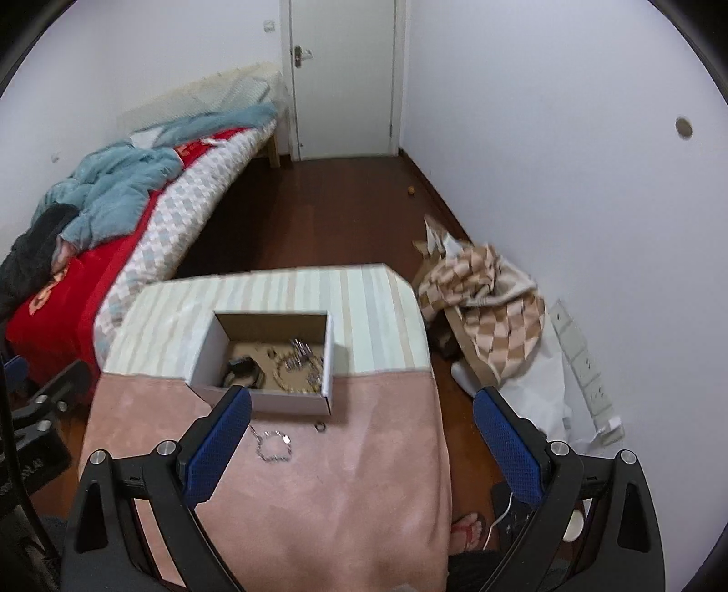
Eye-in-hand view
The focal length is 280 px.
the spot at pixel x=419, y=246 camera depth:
101.8 centimeters
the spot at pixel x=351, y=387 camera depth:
37.5 centimeters
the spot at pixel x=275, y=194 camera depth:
171.6 centimeters
